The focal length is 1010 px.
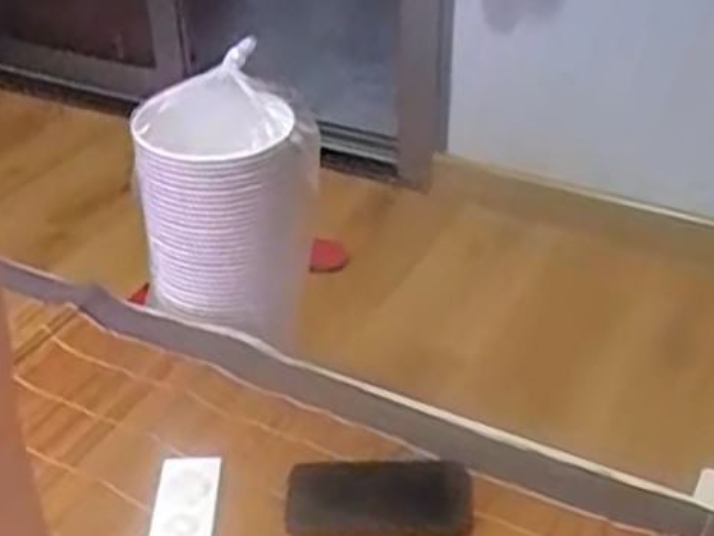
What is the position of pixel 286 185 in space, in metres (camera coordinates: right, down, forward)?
(-0.075, -0.089, 1.081)

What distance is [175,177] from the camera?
39.78 inches

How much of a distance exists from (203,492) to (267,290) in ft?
1.025

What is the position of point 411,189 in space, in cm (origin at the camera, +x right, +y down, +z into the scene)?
(11.2, -16.0, 206.2)

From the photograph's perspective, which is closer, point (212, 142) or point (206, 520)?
point (206, 520)

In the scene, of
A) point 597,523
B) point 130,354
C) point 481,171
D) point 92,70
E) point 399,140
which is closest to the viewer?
point 597,523

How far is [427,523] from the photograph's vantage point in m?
0.795

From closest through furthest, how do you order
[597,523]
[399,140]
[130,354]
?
1. [597,523]
2. [130,354]
3. [399,140]

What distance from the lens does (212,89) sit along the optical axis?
42.49 inches

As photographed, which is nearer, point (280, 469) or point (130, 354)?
point (280, 469)

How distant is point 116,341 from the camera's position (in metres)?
1.015

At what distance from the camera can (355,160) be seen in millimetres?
2300

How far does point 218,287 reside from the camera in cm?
106.3

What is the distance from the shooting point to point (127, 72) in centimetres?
249.1

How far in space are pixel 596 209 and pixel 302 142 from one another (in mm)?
723

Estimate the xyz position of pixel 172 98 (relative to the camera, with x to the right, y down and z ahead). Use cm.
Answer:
(-19.4, -17.9, 105.8)

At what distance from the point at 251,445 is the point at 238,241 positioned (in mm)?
258

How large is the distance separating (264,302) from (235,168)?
0.520 ft

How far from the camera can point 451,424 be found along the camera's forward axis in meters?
0.941

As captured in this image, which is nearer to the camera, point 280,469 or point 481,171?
point 280,469

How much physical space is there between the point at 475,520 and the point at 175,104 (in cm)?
53.4

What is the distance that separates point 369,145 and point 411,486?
148.8 centimetres

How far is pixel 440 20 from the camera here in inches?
87.37
